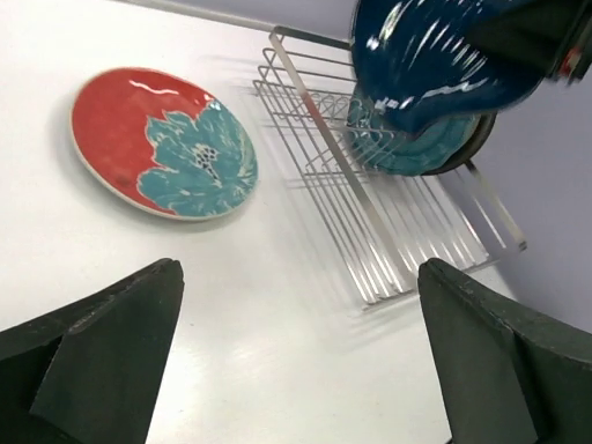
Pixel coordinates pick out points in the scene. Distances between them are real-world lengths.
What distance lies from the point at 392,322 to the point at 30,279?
40.7 cm

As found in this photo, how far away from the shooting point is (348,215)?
648mm

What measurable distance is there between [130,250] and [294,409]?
0.220 m

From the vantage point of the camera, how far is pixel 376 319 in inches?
22.42

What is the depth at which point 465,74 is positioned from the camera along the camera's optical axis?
14.45 inches

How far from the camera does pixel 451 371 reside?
0.115 metres

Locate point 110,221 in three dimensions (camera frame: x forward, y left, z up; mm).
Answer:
(440, 177, 1)

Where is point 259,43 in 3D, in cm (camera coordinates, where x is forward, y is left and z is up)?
(76.6, 6.2, 30.4)

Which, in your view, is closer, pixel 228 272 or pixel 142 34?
pixel 228 272

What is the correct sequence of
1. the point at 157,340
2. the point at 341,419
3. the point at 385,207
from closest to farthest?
the point at 157,340
the point at 341,419
the point at 385,207

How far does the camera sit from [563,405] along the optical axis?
62 millimetres

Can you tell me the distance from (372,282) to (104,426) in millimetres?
522

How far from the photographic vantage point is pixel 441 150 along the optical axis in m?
0.662

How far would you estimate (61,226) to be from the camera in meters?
0.411

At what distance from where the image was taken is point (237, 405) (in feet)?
1.358

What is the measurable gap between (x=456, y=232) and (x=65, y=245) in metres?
0.625

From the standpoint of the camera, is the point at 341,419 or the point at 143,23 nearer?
the point at 341,419

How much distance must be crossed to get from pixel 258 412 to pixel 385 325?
21.7 cm

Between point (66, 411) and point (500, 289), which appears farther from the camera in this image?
point (500, 289)

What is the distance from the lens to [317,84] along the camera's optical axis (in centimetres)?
79.9

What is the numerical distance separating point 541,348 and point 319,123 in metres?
0.523

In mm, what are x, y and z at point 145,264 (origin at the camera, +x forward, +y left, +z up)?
(437, 143, -40)

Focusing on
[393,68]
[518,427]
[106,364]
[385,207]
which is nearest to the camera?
[518,427]
